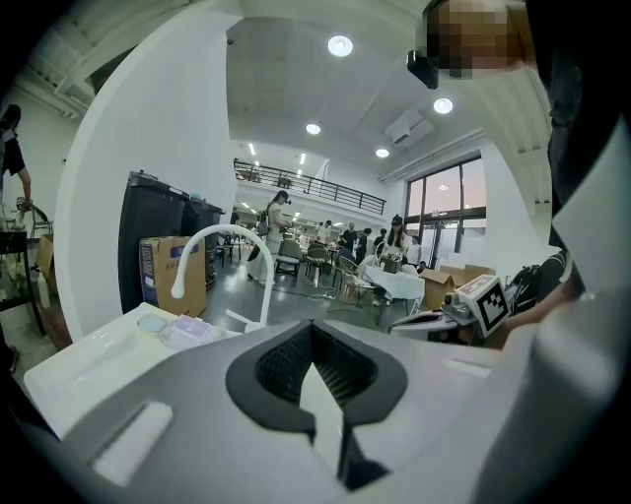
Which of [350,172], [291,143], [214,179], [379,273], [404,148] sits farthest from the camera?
[350,172]

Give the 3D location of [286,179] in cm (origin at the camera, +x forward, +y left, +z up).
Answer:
(610.9, 116.2, 305.8)

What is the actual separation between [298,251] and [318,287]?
0.820 m

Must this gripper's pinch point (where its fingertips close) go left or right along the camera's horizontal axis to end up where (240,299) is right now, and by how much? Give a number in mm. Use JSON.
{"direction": "left", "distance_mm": 896}

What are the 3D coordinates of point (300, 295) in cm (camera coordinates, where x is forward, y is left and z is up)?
(226.4, 20.0, -73.4)

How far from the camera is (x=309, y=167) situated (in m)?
6.914

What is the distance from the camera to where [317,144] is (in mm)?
5746

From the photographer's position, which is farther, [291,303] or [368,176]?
[368,176]

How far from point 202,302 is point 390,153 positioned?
7736 millimetres

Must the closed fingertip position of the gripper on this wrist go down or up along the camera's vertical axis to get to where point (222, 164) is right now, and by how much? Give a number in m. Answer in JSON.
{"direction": "up", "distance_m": 1.697}

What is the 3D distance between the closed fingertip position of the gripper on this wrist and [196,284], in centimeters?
139.3

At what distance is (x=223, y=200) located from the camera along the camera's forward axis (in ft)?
9.563

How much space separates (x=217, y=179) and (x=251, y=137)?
493.1 cm

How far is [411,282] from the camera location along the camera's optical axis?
1.621 m

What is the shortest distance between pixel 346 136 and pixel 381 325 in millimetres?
6872

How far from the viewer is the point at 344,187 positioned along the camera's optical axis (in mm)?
6492

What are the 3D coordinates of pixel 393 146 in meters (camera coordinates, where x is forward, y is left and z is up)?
(5.051, -3.395, 4.342)

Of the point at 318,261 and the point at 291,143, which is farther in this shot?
the point at 291,143

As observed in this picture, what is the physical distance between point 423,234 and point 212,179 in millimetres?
6545

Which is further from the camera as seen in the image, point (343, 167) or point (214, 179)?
point (343, 167)

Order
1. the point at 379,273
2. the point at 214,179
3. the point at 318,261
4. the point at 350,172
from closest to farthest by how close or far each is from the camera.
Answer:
the point at 379,273 → the point at 214,179 → the point at 318,261 → the point at 350,172

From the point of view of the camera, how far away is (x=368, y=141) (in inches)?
208.53

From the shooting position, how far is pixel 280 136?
5450mm

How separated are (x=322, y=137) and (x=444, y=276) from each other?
6.548 m

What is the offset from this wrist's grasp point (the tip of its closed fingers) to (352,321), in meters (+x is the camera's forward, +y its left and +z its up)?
(1.574, -0.476, -0.835)

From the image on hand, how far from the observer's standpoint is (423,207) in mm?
5001

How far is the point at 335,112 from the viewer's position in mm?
4311
